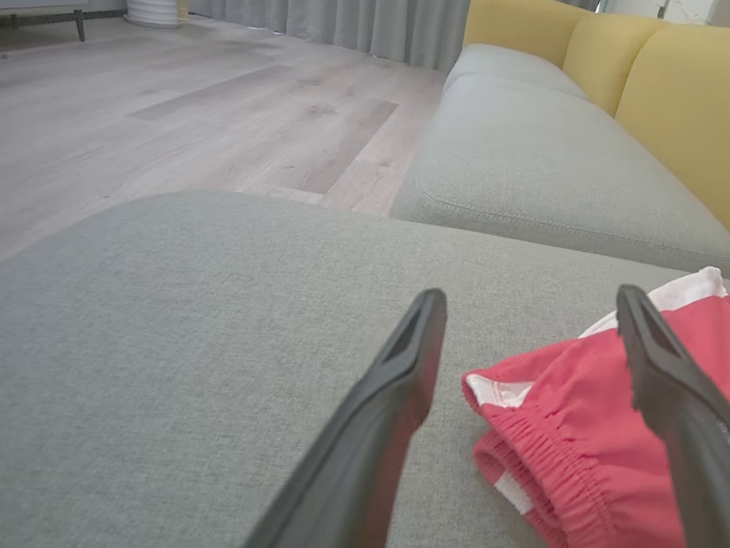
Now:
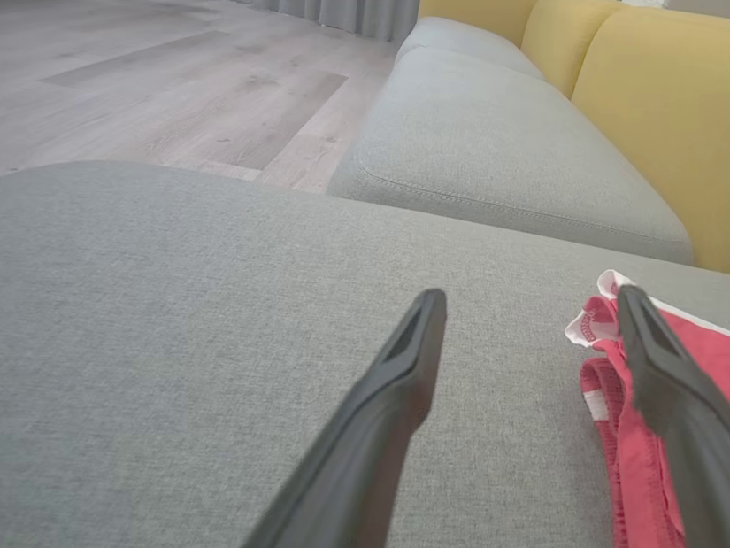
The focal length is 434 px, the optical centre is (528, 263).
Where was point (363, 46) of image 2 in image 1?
[412, 74]
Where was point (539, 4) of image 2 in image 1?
[580, 26]
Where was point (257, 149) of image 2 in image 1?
[318, 174]
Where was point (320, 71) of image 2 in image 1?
[373, 99]
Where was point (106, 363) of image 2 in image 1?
[228, 372]
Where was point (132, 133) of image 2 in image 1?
[208, 162]
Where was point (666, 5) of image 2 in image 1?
[710, 22]
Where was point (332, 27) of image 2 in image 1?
[382, 58]
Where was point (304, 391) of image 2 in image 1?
hidden
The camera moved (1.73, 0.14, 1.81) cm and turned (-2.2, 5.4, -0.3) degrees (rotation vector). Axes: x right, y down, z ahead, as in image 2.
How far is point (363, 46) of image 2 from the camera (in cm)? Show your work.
Same point in image 1: (412, 74)
Lens distortion: small
Without the rotation = (412, 74) rotated by (2.2, -5.4, 0.3) degrees = (365, 47)
Shift in x = 365 - 363 = 2 px, too small to triangulate
Estimated depth ≈ 289.1 cm
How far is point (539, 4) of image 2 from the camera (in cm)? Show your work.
Same point in image 1: (580, 26)
Lens distortion: small
Without the rotation = (580, 26) rotated by (2.2, -5.4, 0.3) degrees = (541, 6)
Shift in x = 541 - 539 = 2 px, too small to triangulate
Estimated depth ≈ 234.8 cm
